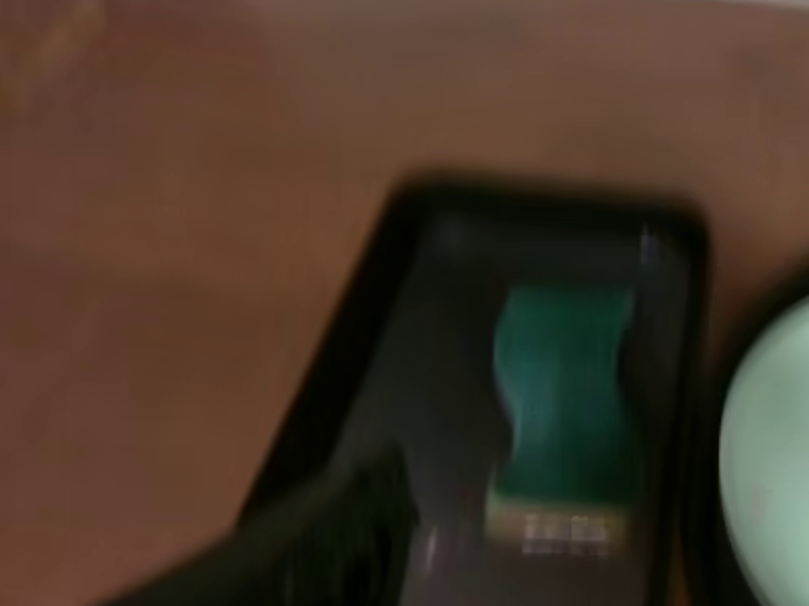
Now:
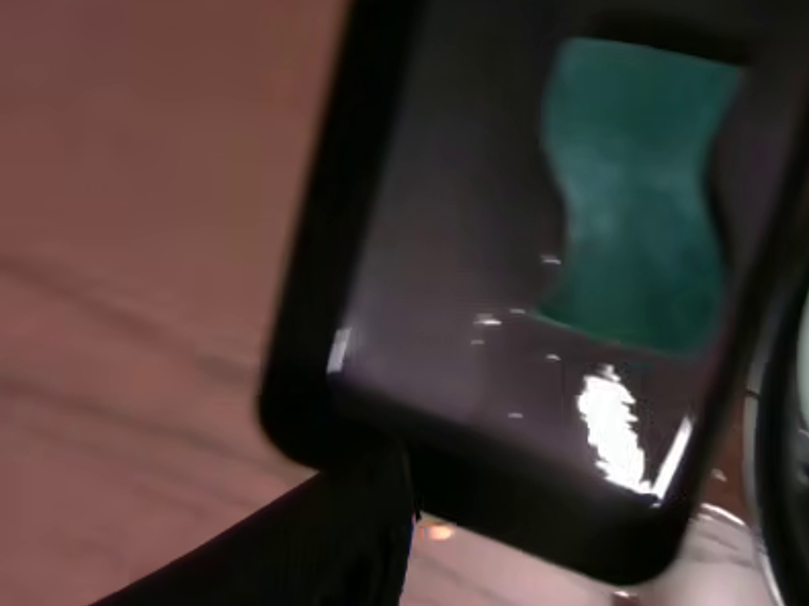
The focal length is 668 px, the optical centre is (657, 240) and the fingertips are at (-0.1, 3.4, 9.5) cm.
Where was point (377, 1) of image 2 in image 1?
[368, 287]
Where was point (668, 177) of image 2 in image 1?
[592, 372]
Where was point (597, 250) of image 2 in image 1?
[539, 436]
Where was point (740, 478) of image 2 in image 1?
out of view
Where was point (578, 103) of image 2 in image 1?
[519, 334]
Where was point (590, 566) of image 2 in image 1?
out of view
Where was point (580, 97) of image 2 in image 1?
[521, 330]
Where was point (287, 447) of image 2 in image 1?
out of view
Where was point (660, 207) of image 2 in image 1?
[589, 392]
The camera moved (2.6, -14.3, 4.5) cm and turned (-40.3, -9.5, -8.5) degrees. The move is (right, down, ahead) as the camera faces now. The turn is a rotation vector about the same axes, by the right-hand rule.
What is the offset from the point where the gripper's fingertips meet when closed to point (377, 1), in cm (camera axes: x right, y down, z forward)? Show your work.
In image 1: (368, 287)
Lens distortion: small
With the camera's turn undone = (368, 287) rotated by (40.3, 9.5, 8.5) degrees = (477, -284)
Shift in y = -284 − 1 = -285 px
Pixels from centre = -284 − 240 = -524 px
Depth = (focal length × move down − pixels from centre × move ahead) / shift = (668 × (-14.3) − (-524) × 4.5) / (-285) = (-9552.4 − (-2358)) / (-285) = -7194.4 / (-285) = 25.2 cm
Right of the camera ≈ -10.7 cm
Down from the camera ≈ -9.1 cm
From the fingertips = (right, down, depth) − fingertips = (-10.7, -9.1, 25.2) − (-0.1, 3.4, 9.5) = (-10.6, -12.5, 15.7) cm
Would the fingertips close on that exact spot? no
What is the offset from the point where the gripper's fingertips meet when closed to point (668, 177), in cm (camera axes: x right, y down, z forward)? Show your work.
In image 1: (592, 372)
Lens distortion: small
With the camera's turn undone = (592, 372) rotated by (40.3, 9.5, 8.5) degrees = (725, -135)
Shift in y = -135 − 177 = -312 px
Pixels from centre = -135 − 240 = -375 px
Depth = (focal length × move down − pixels from centre × move ahead) / shift = (668 × (-14.3) − (-375) × 4.5) / (-312) = (-9552.4 − (-1687.5)) / (-312) = -7864.9 / (-312) = 25.2 cm
Right of the camera = (x − centre x) × depth / focal length = (668 − 657) × 25.2 / 668 = 0.4 cm
Down from the camera = (y − centre y) × depth / focal length = (177 − 240) × 25.2 / 668 = -2.4 cm
From the fingertips = (right, down, depth) − fingertips = (0.4, -2.4, 25.2) − (-0.1, 3.4, 9.5) = (0.5, -5.8, 15.7) cm
Would the fingertips close on that exact spot? no
